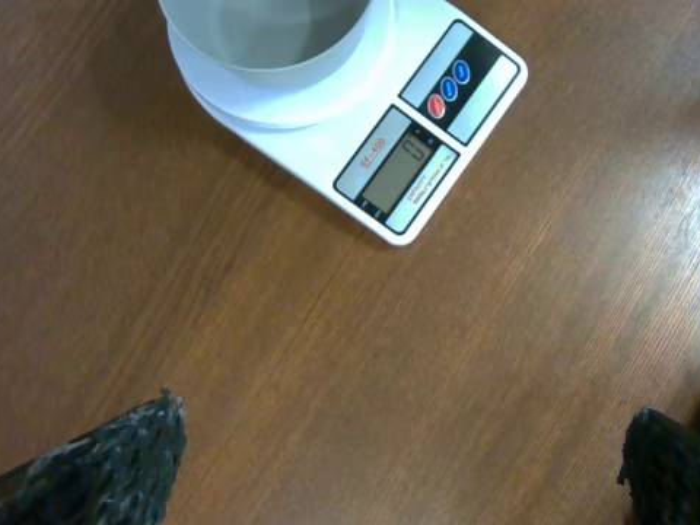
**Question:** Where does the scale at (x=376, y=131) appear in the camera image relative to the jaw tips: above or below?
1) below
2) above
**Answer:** 2

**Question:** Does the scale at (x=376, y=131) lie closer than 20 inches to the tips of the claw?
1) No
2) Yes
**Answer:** 2

